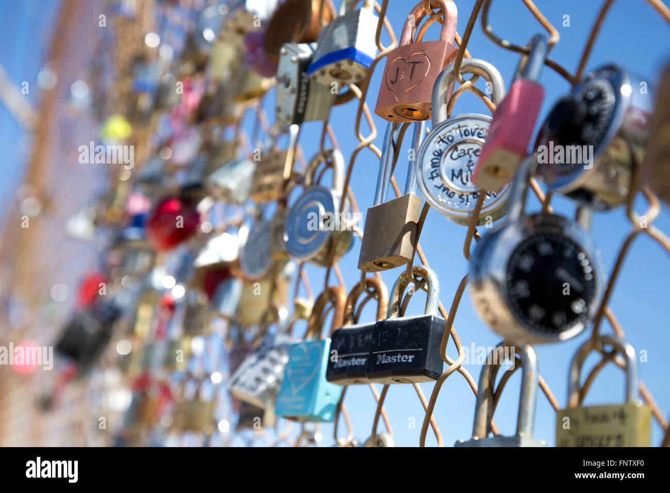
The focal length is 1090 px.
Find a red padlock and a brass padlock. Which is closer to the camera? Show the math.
Red padlock: pixel (513, 121), depth ≈ 43.4 cm
Brass padlock: pixel (392, 213), depth ≈ 55.9 cm
Depths: 43.4 < 55.9
Closer to the camera: red padlock
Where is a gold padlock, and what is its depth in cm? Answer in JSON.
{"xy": [604, 416], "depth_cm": 41.3}
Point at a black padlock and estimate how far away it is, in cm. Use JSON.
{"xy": [407, 337], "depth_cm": 52.0}
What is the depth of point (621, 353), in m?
0.419
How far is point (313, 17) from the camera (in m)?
0.751
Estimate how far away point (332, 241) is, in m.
0.643
